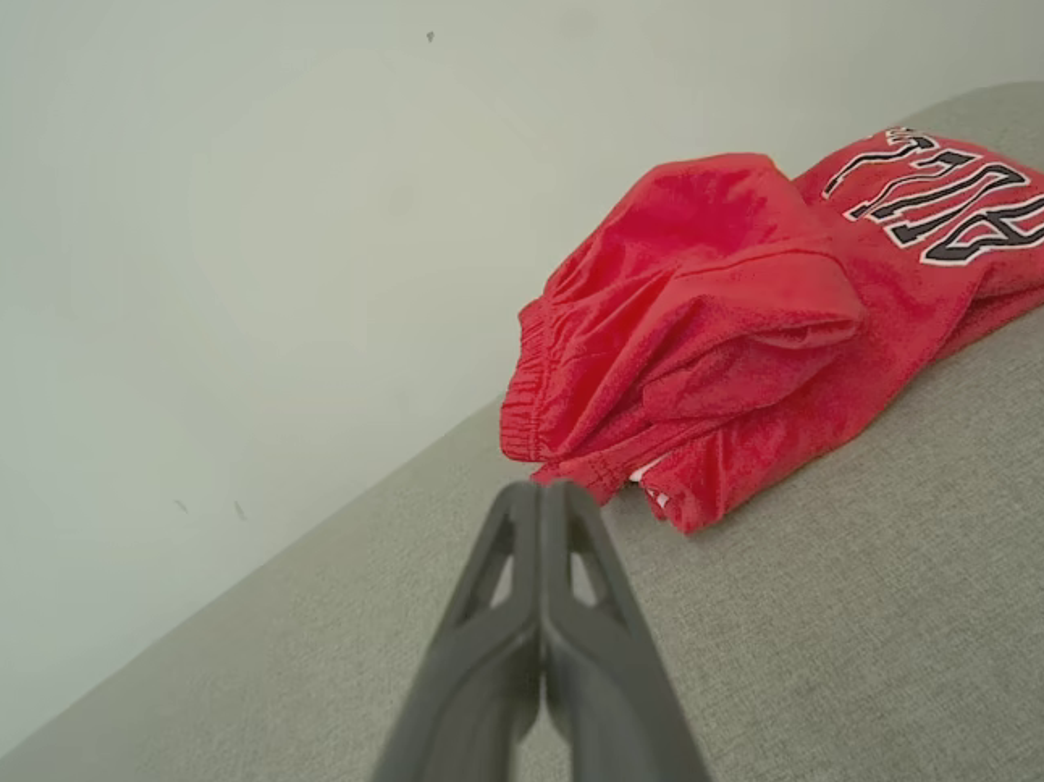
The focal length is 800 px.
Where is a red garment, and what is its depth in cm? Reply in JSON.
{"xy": [707, 369], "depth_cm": 27.9}
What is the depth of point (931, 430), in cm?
27.1
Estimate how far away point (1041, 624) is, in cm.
20.5
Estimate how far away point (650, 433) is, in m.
0.293
